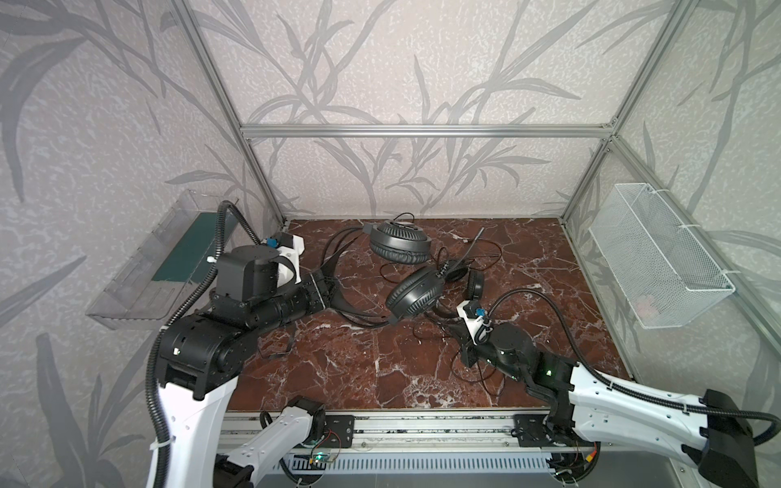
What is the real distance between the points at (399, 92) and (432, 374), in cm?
82.8
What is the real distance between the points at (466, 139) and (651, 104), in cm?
52.0
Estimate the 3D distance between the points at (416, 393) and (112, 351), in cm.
66.7
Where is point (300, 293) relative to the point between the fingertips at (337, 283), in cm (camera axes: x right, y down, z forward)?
-3.1, 0.1, -10.7
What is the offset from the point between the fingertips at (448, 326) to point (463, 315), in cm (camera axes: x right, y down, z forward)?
2.1, -5.2, -10.1
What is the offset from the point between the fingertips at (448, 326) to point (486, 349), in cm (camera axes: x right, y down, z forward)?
6.8, 1.9, -11.0
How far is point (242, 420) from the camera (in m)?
0.784
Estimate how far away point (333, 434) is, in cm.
74.0
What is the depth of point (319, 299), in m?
0.469
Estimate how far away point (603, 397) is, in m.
0.506
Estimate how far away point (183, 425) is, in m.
0.325
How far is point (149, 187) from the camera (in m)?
0.654
